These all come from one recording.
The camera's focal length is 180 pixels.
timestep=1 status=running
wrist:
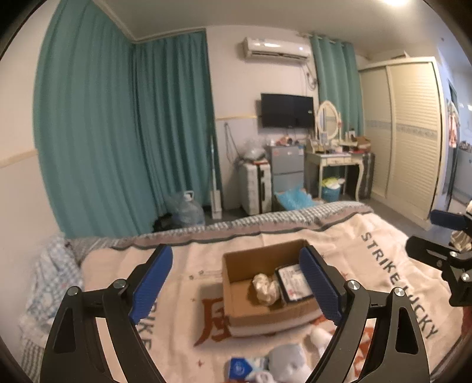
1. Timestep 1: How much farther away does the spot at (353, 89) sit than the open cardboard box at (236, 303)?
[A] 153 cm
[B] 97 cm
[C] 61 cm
A
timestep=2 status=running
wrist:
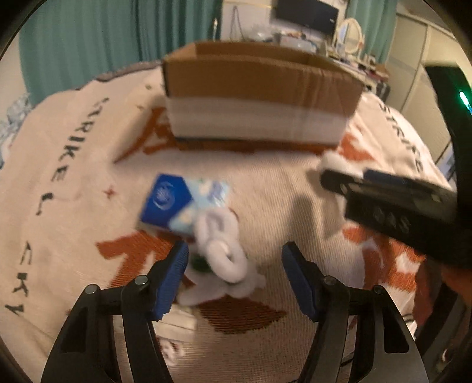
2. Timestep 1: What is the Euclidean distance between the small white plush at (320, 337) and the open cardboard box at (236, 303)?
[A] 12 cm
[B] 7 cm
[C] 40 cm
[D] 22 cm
D
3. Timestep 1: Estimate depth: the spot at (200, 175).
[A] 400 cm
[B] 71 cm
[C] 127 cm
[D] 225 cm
D
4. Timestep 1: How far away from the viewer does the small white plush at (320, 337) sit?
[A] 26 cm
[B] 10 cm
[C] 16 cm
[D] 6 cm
A
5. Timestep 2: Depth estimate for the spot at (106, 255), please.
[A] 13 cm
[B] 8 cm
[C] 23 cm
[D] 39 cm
A
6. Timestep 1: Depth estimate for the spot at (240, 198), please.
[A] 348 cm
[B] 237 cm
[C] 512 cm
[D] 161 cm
B
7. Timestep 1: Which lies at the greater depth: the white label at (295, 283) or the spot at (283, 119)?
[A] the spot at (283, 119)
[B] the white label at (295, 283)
A
